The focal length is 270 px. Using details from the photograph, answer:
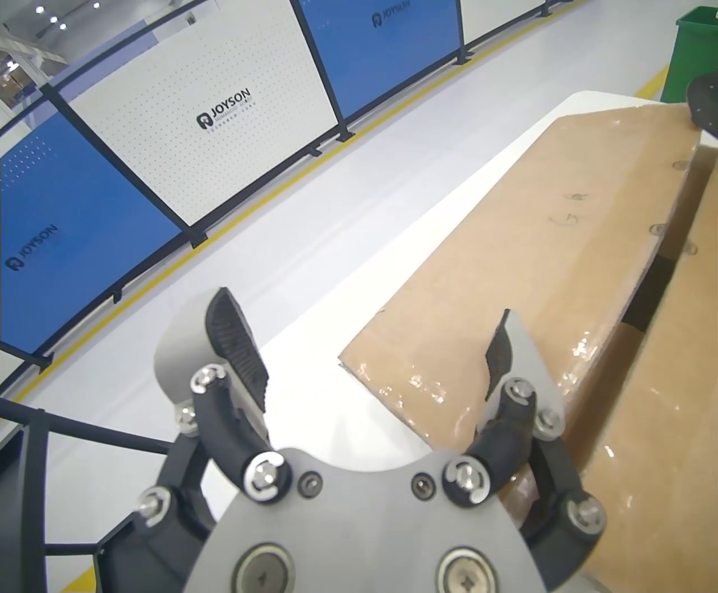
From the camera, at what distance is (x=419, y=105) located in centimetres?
217.7

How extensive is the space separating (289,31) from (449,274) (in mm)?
2326

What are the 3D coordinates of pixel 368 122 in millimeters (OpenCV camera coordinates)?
(9, -1512, 2291)

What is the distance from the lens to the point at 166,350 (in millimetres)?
78

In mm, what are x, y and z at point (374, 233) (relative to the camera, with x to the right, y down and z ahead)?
(43, -347, 1477)

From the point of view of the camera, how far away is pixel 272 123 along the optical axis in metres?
1.918

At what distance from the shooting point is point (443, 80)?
90.48 inches

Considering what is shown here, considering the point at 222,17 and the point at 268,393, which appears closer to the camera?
the point at 268,393

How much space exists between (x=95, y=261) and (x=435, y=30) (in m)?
3.201

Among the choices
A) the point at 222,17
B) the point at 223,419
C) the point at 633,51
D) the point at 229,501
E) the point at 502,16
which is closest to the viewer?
the point at 223,419

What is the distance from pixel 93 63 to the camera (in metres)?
1.250

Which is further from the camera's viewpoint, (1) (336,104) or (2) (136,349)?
(1) (336,104)

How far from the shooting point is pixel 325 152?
221.9 cm

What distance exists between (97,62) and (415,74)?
89.04 inches

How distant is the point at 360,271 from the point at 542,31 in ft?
12.105

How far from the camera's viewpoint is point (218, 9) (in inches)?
55.12

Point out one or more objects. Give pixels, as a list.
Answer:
- green bin (693, 57)

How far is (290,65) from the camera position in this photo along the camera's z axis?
176.8 centimetres
